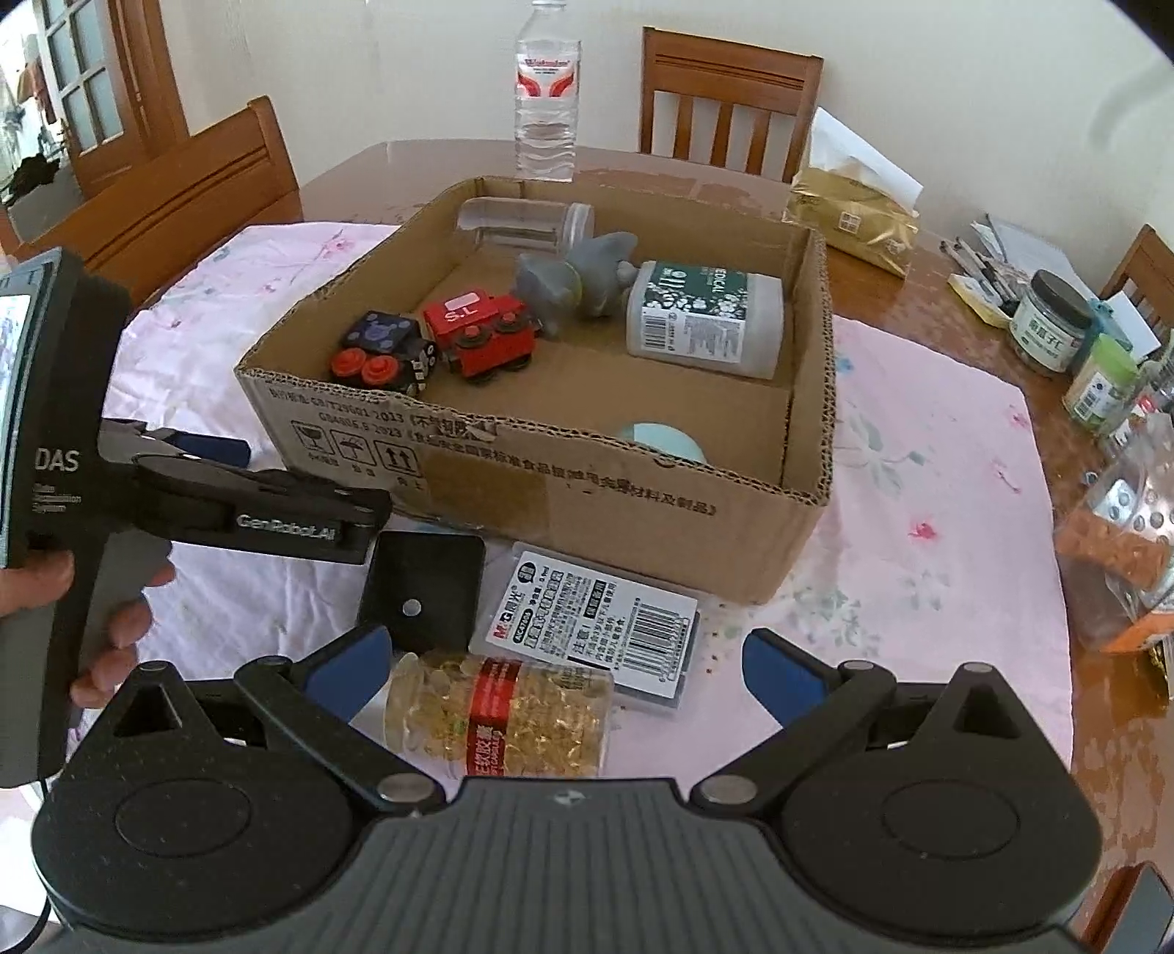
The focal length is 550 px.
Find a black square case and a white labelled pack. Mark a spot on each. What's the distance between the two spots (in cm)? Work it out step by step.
Black square case: pixel (426, 591), depth ≈ 22.6 cm
White labelled pack: pixel (588, 621), depth ≈ 21.6 cm
Difference across the image ≈ 6.9 cm
Depth difference = 22.6 - 21.6 = 1.0 cm
Straight-line distance = sqrt(difference across the image^2 + depth difference^2) = sqrt(6.9^2 + 1.0^2) = 7.0 cm
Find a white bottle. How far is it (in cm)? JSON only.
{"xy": [705, 320], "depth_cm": 26.7}
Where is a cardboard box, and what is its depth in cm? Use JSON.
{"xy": [624, 507], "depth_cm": 19.7}
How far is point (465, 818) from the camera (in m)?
0.051
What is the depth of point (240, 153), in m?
0.488
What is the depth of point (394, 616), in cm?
21.8
